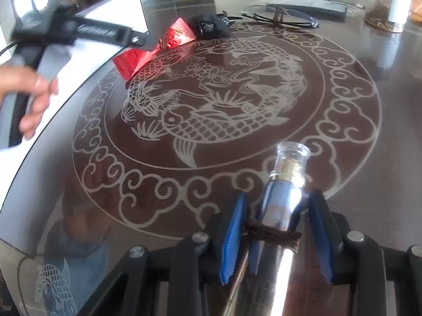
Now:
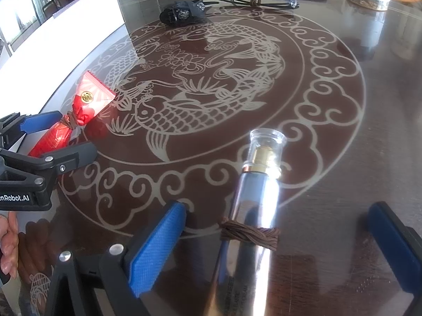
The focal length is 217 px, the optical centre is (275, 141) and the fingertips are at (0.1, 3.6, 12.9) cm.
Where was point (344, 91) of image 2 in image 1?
[361, 111]
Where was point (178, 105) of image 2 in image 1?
[205, 116]
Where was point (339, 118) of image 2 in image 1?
[356, 135]
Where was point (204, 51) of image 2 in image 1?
[230, 66]
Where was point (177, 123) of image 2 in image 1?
[204, 132]
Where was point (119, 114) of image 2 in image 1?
[145, 119]
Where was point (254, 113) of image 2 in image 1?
[278, 128]
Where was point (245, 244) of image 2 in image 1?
[270, 245]
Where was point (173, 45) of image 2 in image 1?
[199, 57]
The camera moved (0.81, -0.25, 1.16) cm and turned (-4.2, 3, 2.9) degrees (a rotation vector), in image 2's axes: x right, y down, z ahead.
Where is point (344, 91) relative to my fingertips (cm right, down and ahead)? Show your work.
Same point in image 1: (361, 111)
Lens distortion: small
With the camera's turn undone = (361, 111) rotated by (4.2, -3, -2.9) degrees = (347, 91)
Parallax in x = 347 - 344 = 3 px, too small to triangulate
Estimated depth ≈ 17.0 cm
Right of the camera ≈ 5.7 cm
Down from the camera ≈ -4.1 cm
From the fingertips = (right, down, depth) - fingertips = (5.7, -4.1, 17.0) - (0.1, 3.6, 12.9) = (5.6, -7.7, 4.1) cm
Would closing now pinch that exact spot? no
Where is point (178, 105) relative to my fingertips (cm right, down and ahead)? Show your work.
Same point in image 1: (205, 116)
Lens distortion: too large to triangulate
Estimated depth ≈ 16.1 cm
Right of the camera ≈ -7.8 cm
Down from the camera ≈ -2.9 cm
From the fingertips = (right, down, depth) - fingertips = (-7.8, -2.9, 16.1) - (0.1, 3.6, 12.9) = (-7.9, -6.5, 3.2) cm
Would closing now pinch that exact spot? no
